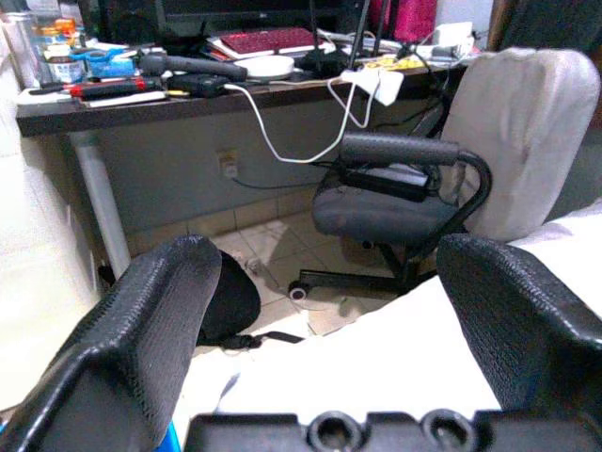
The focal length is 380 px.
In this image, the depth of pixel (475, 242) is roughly 8.8 centimeters.
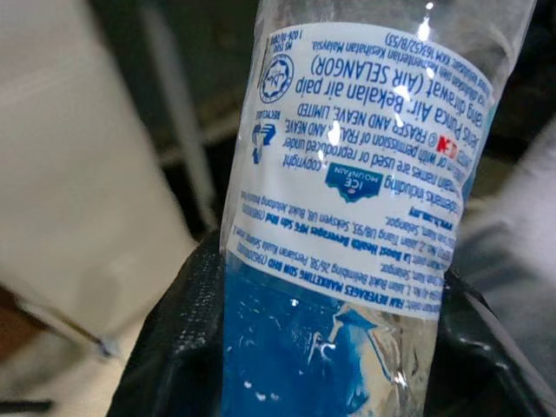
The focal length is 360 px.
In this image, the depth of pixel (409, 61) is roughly 6.1 centimeters.
